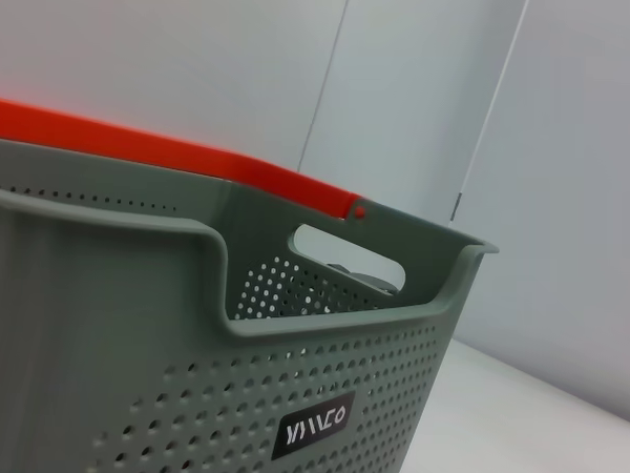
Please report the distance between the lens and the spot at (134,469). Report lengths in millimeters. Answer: 221 mm
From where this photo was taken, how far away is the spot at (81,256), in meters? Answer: 0.177 m
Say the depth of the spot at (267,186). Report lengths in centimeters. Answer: 54.5 cm
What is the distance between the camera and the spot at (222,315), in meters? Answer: 0.216 m
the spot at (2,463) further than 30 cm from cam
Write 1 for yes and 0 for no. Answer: 0
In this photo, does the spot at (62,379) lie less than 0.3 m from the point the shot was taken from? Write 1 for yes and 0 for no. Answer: 1
